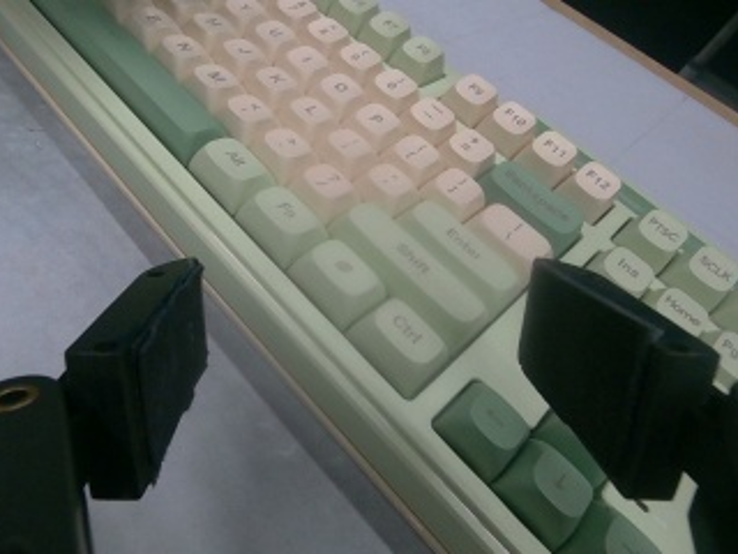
Looking at this photo, is the spot at pixel (307, 63) or the spot at pixel (423, 287) farther from where the picture was taken? Tell me briefly.
=> The spot at pixel (307, 63) is more distant.
Need the farther of the spot at pixel (409, 197) and the spot at pixel (494, 45) from the camera. Tell me briefly.
=> The spot at pixel (494, 45) is further.
The spot at pixel (637, 31) or the spot at pixel (192, 165), which one's closer? Tell me briefly.
=> Going with the spot at pixel (192, 165).
From this vantage point, how far off is the spot at pixel (430, 114)? Measure in m. Tell me briefly.
=> That's 0.183 m.
How distant is the spot at pixel (637, 31) from the spot at pixel (192, 165)? Measure in m. Tell me briefly.
=> Somewhere around 1.711 m.
